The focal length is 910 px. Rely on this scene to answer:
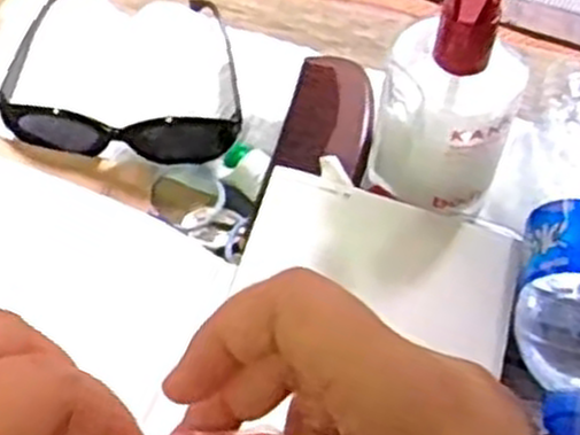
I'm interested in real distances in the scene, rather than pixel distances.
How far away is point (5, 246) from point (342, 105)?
0.679ft

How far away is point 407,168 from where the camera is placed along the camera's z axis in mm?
488

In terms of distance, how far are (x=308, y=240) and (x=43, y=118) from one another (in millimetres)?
178

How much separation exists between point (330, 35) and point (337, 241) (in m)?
0.195

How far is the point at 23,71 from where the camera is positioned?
0.553 m

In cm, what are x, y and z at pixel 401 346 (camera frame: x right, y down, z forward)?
(2.5, 2.9, 20.7)

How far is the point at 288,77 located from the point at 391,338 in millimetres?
372

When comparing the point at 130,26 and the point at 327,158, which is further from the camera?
the point at 130,26

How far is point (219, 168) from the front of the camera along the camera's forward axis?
538 mm

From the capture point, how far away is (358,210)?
0.492 meters

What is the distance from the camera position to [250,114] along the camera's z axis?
55.2cm

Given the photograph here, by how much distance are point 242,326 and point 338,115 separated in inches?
12.70

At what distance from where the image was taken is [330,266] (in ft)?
1.576

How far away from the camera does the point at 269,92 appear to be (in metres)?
0.559

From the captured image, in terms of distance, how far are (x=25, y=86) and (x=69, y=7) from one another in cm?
7.4

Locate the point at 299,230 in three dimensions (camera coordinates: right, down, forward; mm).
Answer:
(5, 6, 486)

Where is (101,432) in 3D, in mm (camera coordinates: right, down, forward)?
(-47, 53, 229)

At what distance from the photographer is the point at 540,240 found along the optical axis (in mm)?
463

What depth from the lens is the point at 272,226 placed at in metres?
0.486
